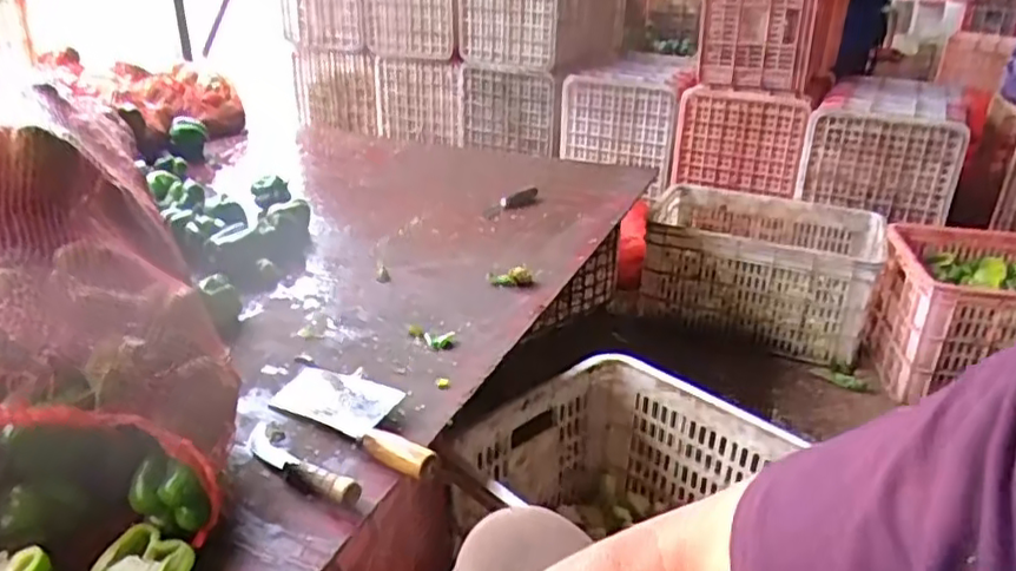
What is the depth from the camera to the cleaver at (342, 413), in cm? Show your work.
Opposite edges: (288, 382), (435, 457)
Physical size across the line of sight: about 18.7 cm
Size in the image = sqrt((435 - 288)^2 + (457 - 382)^2) = 165 px
Focal length: about 720 px
Distance from the camera = focal length * physical size / size in the image = 720 * 18.7 / 165 = 81.6 cm
